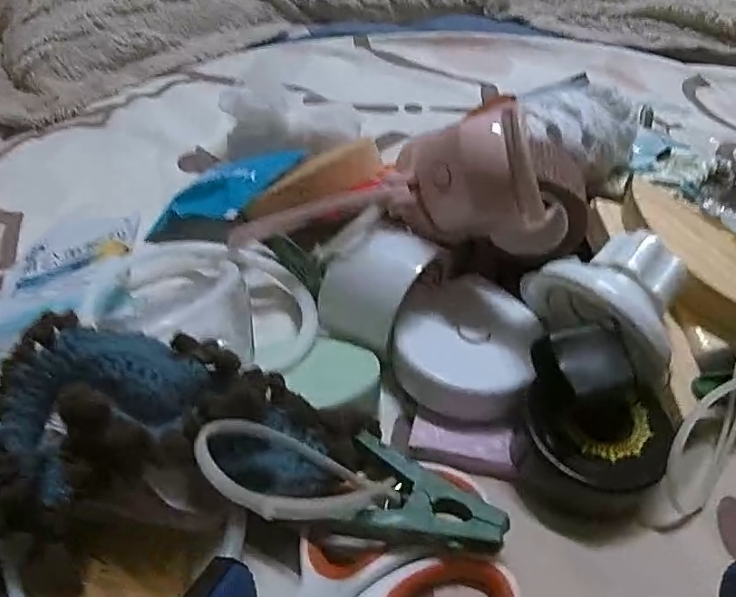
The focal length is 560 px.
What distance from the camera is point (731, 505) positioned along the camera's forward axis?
5.41 inches

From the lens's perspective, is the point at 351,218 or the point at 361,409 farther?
the point at 351,218

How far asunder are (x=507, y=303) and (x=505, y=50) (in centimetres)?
30.3

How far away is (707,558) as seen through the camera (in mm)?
126

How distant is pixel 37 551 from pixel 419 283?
0.484 ft

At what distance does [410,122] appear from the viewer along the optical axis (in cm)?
33.9

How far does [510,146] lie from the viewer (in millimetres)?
155

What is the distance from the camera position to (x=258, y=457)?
5.08 inches

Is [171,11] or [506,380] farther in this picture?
[171,11]

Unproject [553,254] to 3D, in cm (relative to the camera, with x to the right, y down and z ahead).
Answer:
(6.7, -1.7, 19.5)

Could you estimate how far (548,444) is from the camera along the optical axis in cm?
14.0

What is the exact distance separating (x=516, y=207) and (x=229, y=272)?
102 millimetres

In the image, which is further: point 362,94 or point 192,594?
point 362,94

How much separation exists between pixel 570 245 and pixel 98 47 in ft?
1.31

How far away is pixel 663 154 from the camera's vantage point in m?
0.23

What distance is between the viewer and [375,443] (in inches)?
5.89

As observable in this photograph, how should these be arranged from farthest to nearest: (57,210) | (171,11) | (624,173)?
(171,11) > (57,210) > (624,173)

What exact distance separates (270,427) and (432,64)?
344mm

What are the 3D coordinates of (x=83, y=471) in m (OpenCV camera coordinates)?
(-0.070, 0.037, 0.117)

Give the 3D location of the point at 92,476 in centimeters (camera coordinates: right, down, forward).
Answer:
(-7.1, 4.0, 12.3)

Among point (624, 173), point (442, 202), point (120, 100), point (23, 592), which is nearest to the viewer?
point (23, 592)

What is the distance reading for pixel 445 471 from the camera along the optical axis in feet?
0.51

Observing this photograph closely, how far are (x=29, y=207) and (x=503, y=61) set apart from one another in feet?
1.13
